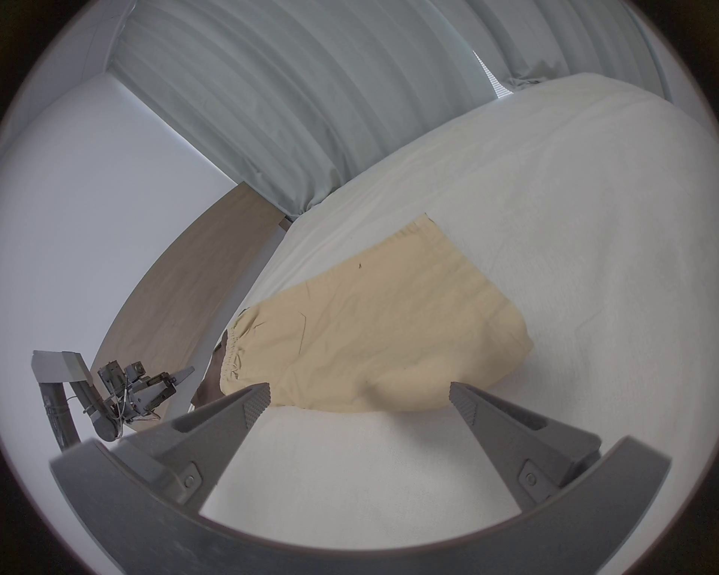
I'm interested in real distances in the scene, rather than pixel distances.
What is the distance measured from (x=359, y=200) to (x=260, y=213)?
849 millimetres

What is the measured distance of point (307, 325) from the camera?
0.331m

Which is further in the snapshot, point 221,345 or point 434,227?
point 221,345

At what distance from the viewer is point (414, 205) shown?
364 millimetres

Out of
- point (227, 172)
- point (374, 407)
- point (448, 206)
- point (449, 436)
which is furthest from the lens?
point (227, 172)

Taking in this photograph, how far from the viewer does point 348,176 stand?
1.031m

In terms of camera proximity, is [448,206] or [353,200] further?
[353,200]

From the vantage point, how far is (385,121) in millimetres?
756

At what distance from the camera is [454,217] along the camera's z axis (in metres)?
0.263

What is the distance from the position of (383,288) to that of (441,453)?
0.206 metres

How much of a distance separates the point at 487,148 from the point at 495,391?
0.471m

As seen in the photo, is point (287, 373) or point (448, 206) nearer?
point (287, 373)

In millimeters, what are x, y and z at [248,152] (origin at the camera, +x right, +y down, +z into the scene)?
(-689, -852, 963)

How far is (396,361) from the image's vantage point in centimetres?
16.8

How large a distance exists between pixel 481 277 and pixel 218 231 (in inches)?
48.25

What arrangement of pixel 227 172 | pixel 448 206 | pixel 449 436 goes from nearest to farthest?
pixel 449 436 < pixel 448 206 < pixel 227 172

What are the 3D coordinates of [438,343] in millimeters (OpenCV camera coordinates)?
(70, 48, 158)

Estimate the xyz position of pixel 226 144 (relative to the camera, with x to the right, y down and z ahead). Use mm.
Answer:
(-850, -925, 913)

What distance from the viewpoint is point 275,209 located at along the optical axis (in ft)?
4.050

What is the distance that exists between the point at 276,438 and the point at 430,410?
0.240m

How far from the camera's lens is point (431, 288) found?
21.1cm

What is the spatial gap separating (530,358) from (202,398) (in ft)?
2.119

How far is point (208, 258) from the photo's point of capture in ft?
2.815
